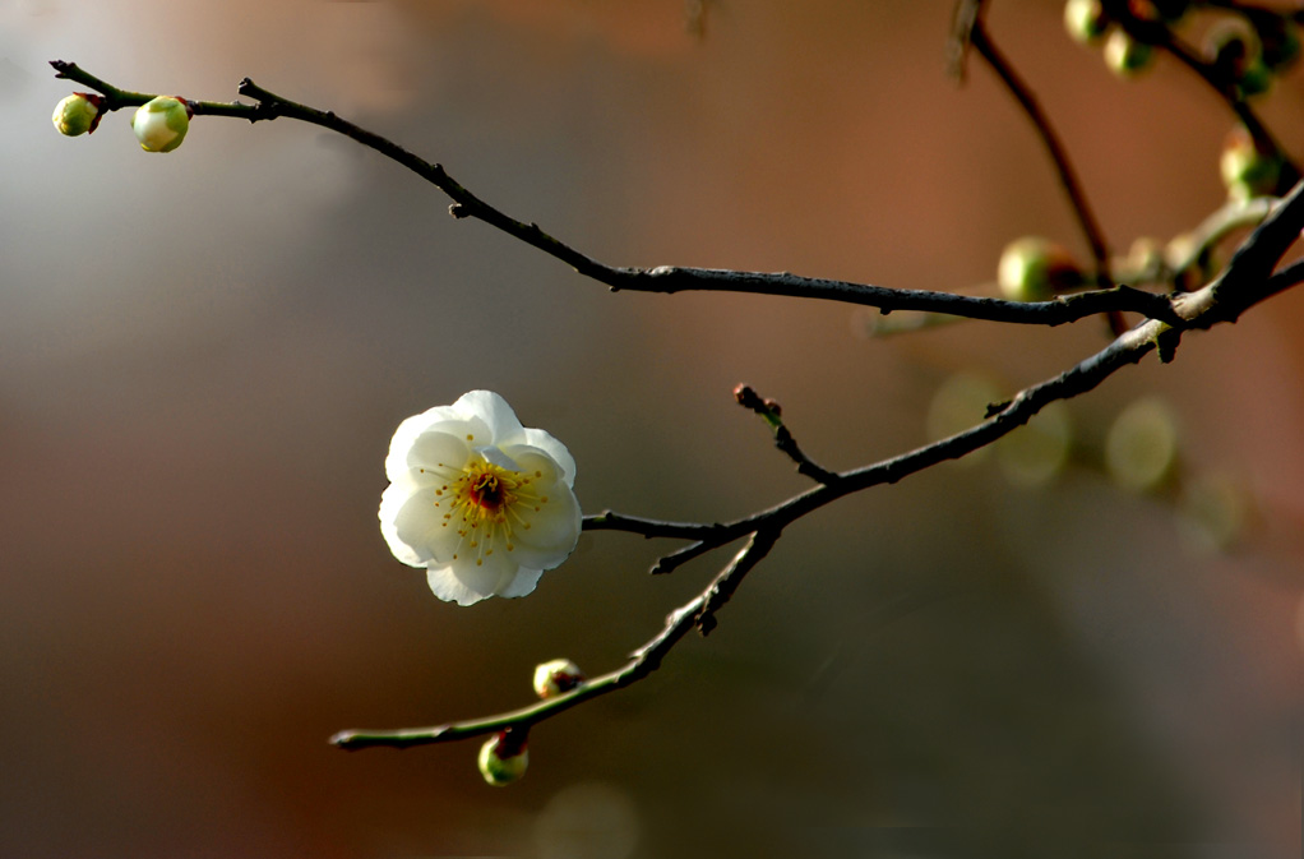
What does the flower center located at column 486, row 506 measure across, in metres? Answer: 0.015
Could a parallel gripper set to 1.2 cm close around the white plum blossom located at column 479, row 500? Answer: no
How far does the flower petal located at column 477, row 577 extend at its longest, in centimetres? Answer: 1.4
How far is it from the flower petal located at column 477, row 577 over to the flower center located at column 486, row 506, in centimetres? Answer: 1.1
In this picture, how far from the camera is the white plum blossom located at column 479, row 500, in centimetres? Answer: 15.8
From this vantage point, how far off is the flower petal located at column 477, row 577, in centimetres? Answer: 15.2
